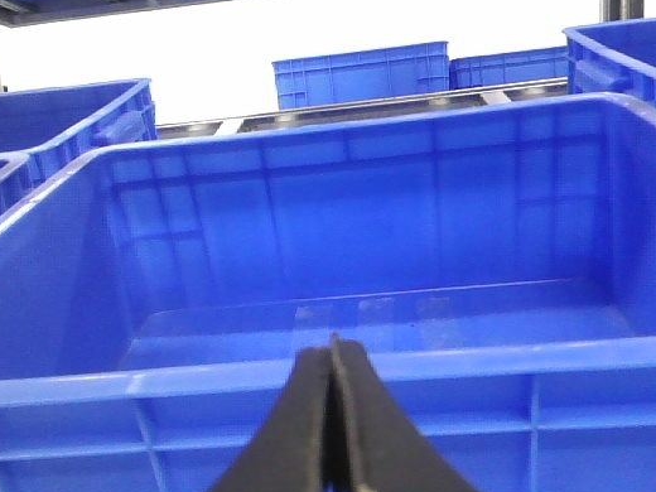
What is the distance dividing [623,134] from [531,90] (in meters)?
0.726

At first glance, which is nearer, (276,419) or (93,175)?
(276,419)

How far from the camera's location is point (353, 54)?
1.519 meters

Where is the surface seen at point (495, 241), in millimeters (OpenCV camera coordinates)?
(141, -4, 529)

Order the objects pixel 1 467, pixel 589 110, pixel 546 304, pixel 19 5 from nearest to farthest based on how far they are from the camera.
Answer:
pixel 1 467 < pixel 589 110 < pixel 546 304 < pixel 19 5

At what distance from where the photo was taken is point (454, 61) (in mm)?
1819

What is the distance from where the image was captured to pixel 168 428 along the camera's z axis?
0.234 metres

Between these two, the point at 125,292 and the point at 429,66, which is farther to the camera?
the point at 429,66

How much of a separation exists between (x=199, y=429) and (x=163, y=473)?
2.5cm

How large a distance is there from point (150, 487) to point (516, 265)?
380 mm

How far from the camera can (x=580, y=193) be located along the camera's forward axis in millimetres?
508

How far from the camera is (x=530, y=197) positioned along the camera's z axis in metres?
0.512

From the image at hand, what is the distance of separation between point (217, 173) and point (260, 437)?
44.4cm

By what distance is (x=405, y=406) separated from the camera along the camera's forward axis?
22.2 centimetres

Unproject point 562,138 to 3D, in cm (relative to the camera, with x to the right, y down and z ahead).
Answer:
(18.4, -8.5, 49.0)

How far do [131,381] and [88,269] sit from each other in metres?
0.273

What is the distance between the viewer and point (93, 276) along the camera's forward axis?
1.579 feet

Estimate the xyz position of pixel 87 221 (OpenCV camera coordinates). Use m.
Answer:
(-0.186, -0.019, 0.481)

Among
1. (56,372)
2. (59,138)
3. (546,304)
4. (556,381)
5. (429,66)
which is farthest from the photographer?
(429,66)

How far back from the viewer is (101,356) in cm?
48.1

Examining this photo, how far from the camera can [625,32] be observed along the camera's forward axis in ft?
2.520

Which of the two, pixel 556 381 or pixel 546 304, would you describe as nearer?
pixel 556 381

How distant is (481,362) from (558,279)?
0.359m
